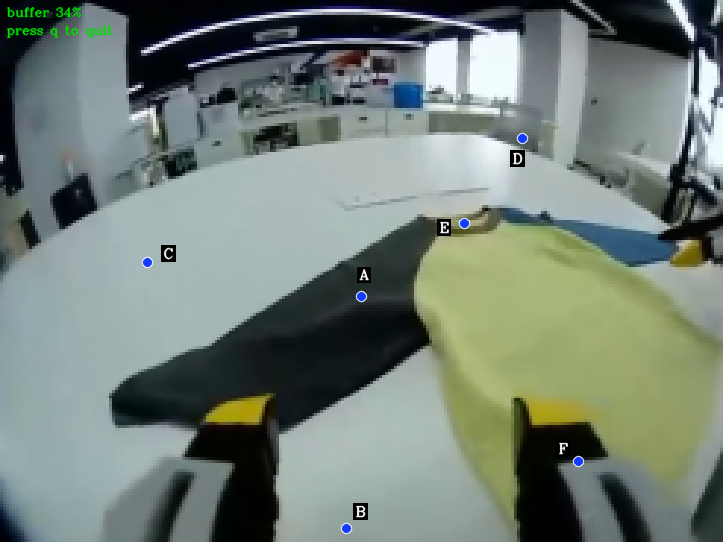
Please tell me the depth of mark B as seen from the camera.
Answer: 12.0 centimetres
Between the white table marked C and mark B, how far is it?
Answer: 47.7 centimetres
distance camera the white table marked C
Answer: 39.6 centimetres
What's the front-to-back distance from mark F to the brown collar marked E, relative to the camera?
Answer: 34.1 centimetres
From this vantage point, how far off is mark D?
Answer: 222.6 centimetres
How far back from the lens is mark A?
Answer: 27.6 centimetres
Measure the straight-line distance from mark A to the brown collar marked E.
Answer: 20.9 centimetres
